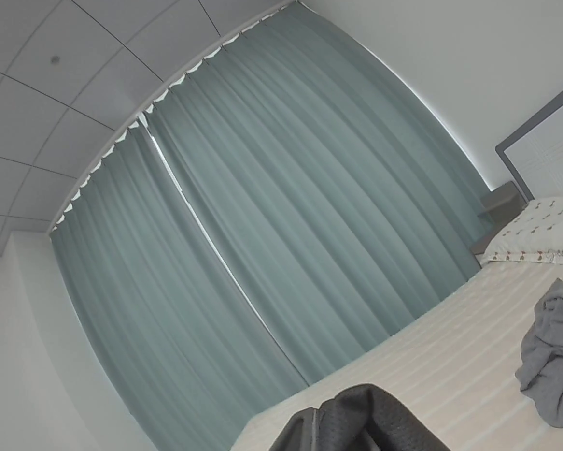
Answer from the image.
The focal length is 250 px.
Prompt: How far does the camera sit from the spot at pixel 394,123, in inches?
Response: 59.7 in

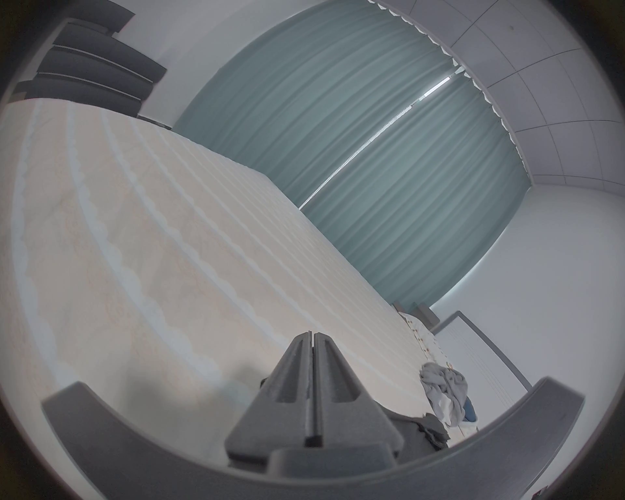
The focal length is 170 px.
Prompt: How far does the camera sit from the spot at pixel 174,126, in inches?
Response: 48.8 in

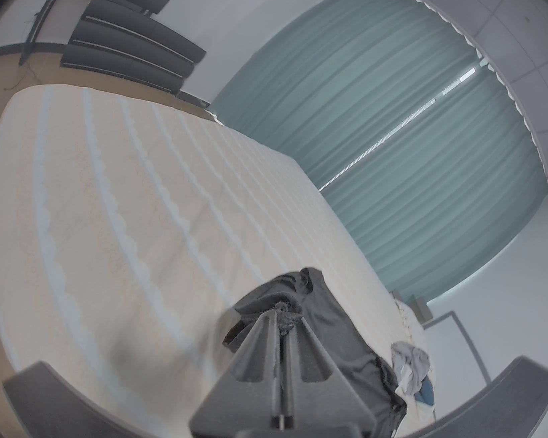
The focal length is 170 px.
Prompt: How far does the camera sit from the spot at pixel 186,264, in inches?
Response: 7.4 in

